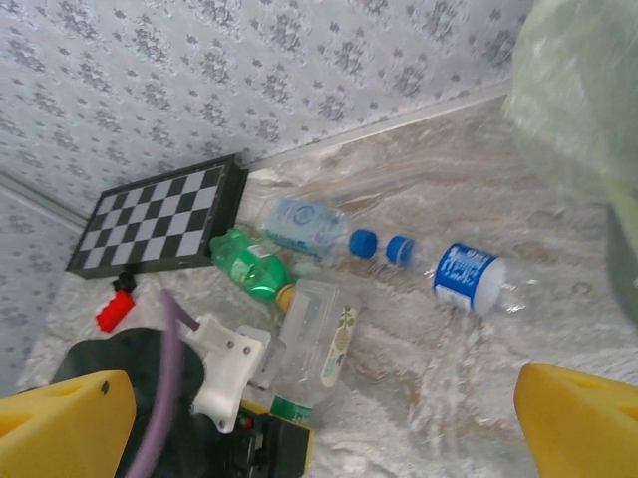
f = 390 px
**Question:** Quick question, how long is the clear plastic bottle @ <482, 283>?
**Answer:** 149 millimetres

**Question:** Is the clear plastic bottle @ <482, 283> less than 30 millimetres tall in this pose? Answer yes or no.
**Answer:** no

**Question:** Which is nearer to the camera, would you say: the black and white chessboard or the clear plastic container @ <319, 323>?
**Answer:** the clear plastic container

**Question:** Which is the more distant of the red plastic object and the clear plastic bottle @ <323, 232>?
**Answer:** the red plastic object

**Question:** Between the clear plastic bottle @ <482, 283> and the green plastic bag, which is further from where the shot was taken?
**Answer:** the clear plastic bottle

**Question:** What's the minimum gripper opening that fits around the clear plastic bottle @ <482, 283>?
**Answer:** 53 millimetres

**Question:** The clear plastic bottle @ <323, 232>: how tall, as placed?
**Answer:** 58 millimetres

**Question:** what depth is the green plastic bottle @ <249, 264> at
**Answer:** 466 millimetres

